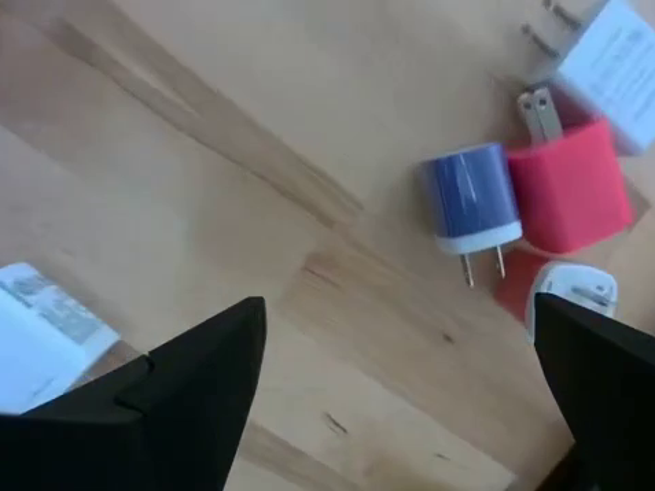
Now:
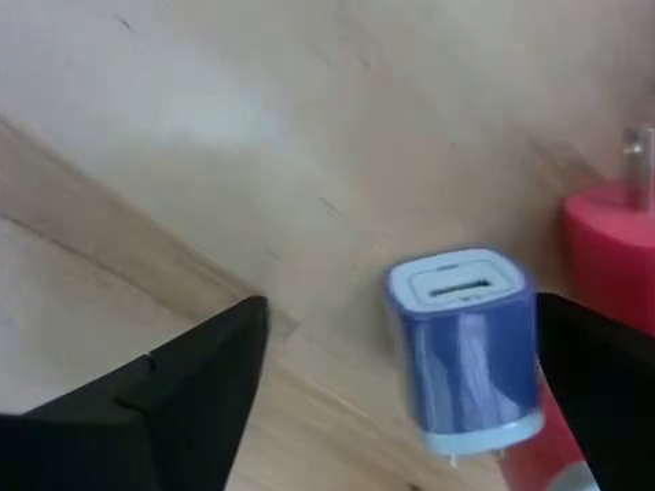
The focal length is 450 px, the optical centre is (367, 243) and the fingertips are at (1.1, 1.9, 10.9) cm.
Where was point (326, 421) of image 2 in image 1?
[383, 280]
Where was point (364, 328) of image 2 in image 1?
[406, 205]
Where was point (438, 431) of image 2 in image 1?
[454, 235]
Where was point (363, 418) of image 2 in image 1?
[408, 278]
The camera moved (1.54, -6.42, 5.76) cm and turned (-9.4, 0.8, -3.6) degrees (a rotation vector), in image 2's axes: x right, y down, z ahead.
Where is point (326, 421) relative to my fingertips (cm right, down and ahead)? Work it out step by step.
In image 1: (383, 280)
Lens distortion: small
Without the rotation = (383, 280) rotated by (9.4, -0.8, 3.6) degrees = (377, 207)
Parallax in y = 207 - 421 = -214 px
Pixels from centre = 207 - 243 = -36 px
Depth = (focal length * move down - pixels from centre * move ahead) / parallax = (450 * (-6.42) - (-36) * 5.76) / (-214) = (-2889 - (-207.36)) / (-214) = -2681.64 / (-214) = 12.5 cm
Right of the camera = (x - centre x) * depth / focal length = (326 - 367) * 12.5 / 450 = -1.1 cm
Down from the camera = (y - centre y) * depth / focal length = (421 - 243) * 12.5 / 450 = 4.9 cm
Offset = (right, down, depth) - fingertips = (-1.1, 4.9, 12.5) - (1.1, 1.9, 10.9) = (-2.2, 3.0, 1.6) cm
If I closed now, would that point be between the fingertips? no
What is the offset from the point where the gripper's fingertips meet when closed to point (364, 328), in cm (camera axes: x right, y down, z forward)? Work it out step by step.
In image 1: (406, 205)
Lens distortion: small
Without the rotation = (406, 205) rotated by (9.4, -0.8, 3.6) degrees = (405, 131)
Parallax in y = 131 - 328 = -197 px
Pixels from centre = 131 - 243 = -112 px
Depth = (focal length * move down - pixels from centre * move ahead) / parallax = (450 * (-6.42) - (-112) * 5.76) / (-197) = (-2889 - (-645.12)) / (-197) = -2243.88 / (-197) = 11.4 cm
Right of the camera = (x - centre x) * depth / focal length = (364 - 367) * 11.4 / 450 = -0.1 cm
Down from the camera = (y - centre y) * depth / focal length = (328 - 243) * 11.4 / 450 = 2.2 cm
Offset = (right, down, depth) - fingertips = (-0.1, 2.2, 11.4) - (1.1, 1.9, 10.9) = (-1.2, 0.3, 0.5) cm
If I closed now, would that point be between the fingertips? yes
